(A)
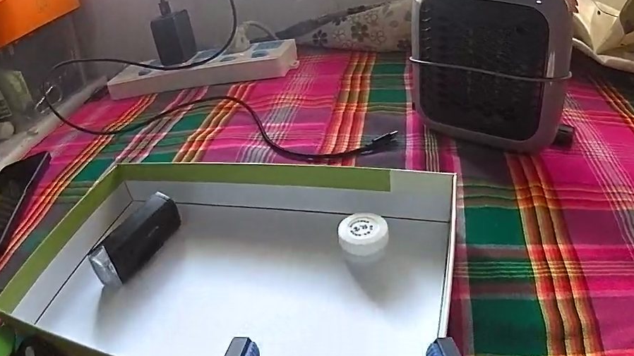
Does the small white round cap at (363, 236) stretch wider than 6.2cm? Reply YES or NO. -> NO.
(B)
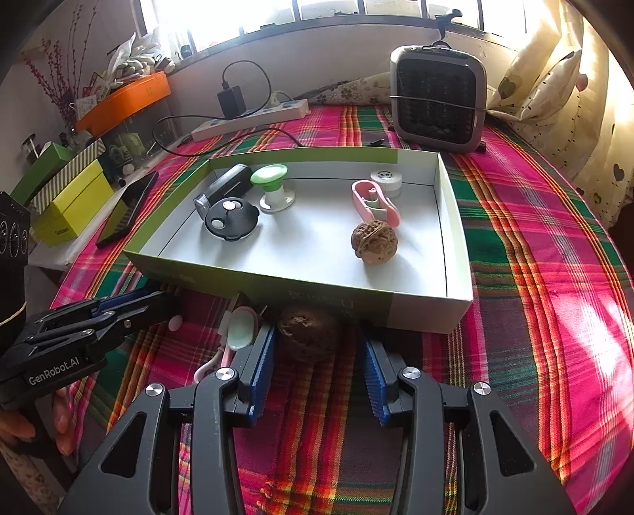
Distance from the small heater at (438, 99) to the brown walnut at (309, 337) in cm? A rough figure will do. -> 28
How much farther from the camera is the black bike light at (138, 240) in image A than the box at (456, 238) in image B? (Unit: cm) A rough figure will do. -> 12
